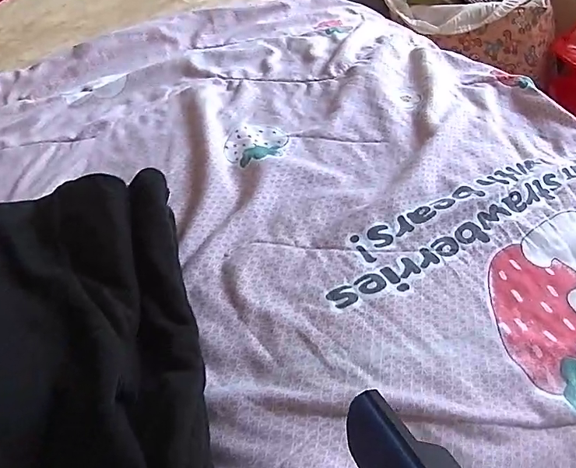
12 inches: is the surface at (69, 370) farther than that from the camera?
no
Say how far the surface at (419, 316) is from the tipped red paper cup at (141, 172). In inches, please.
no tipped red paper cup in this image
